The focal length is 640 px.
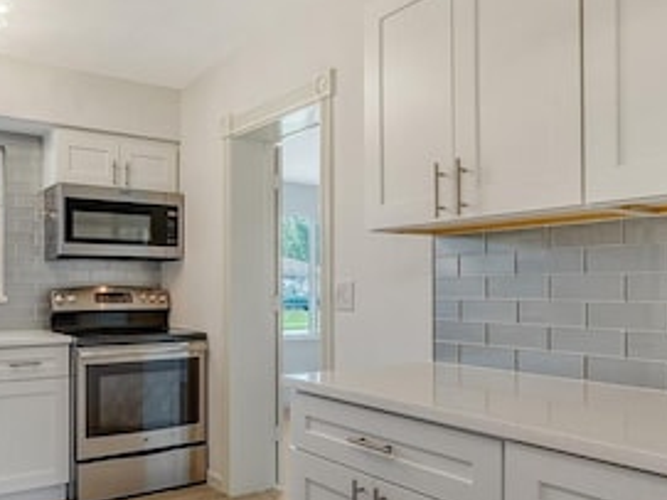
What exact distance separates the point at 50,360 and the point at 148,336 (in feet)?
1.80

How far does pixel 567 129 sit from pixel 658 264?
0.45 m

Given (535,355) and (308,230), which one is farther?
(308,230)

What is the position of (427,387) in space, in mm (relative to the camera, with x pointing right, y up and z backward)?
(253, -382, -1747)

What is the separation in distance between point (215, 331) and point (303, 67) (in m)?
1.58

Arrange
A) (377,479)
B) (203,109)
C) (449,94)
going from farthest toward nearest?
(203,109), (449,94), (377,479)

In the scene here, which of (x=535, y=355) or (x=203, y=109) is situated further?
(x=203, y=109)

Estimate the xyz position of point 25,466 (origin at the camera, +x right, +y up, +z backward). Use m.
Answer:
(-1.65, -1.16, -3.29)

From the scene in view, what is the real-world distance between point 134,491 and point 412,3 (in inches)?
114

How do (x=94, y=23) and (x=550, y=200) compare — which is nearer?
(x=550, y=200)

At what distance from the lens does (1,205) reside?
3802 mm

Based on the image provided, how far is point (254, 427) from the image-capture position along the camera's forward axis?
142 inches

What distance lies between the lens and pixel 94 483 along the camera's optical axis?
3364 mm

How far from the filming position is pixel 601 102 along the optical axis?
156 centimetres

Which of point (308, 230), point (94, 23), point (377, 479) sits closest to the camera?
point (377, 479)

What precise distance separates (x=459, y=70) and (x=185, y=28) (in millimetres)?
1856

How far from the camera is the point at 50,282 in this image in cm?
391

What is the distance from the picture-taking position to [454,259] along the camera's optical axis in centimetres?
228

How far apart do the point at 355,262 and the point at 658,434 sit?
1.63 m

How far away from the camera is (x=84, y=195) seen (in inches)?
144

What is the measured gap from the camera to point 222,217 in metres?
3.62

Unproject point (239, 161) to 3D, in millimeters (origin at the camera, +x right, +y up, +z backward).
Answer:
(-543, 500, -3627)

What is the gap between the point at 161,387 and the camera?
359 centimetres
